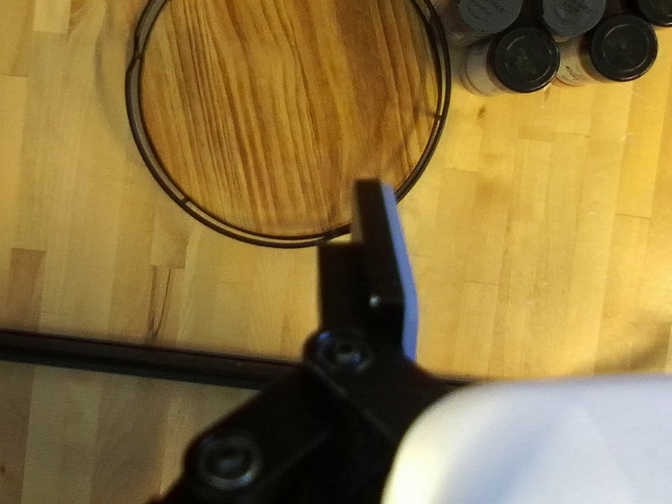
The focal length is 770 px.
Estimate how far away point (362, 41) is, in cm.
58.4
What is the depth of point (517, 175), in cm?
61.2
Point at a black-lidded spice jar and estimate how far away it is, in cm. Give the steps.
Pixel: (513, 60)
Endpoints: (507, 31), (512, 92)
Apparent span = √((512 − 507)² + (92 − 31)²) = 61 px
Actual span ≈ 3.9 cm
Distance = focal length × actual span ÷ apparent span = 770 × 3.9 ÷ 61 = 49.2 cm
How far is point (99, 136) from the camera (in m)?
0.62
